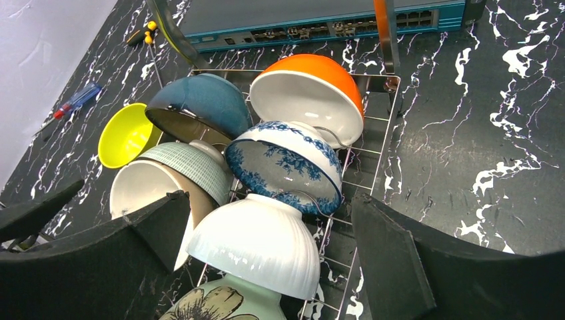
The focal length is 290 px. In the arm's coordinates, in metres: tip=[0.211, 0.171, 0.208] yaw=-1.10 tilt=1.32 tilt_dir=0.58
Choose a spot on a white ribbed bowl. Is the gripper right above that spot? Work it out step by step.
White ribbed bowl: pixel (257, 243)
Going straight down, the gripper lands at: (346, 247)
Error right in the picture ~ -0.039 m
Error up in the picture ~ -0.011 m
Picture right, in the arm's axes = (cos(yaw), sin(yaw)) = (cos(-1.10), sin(-1.10)) = (0.454, -0.891)
Picture up, in the arm's axes = (-sin(yaw), cos(yaw)) = (0.891, 0.454)
Move = error right * picture right + error up * picture up = -0.039 * (0.454, -0.891) + (-0.011) * (0.891, 0.454) = (-0.028, 0.030) m
New position = tip + move = (0.211, 0.171) + (-0.028, 0.030) = (0.183, 0.201) m
Distance to move = sqrt((-0.028)**2 + 0.030**2) = 0.041 m
Lined up (within 0.02 m)? 0.041 >= 0.02, so no
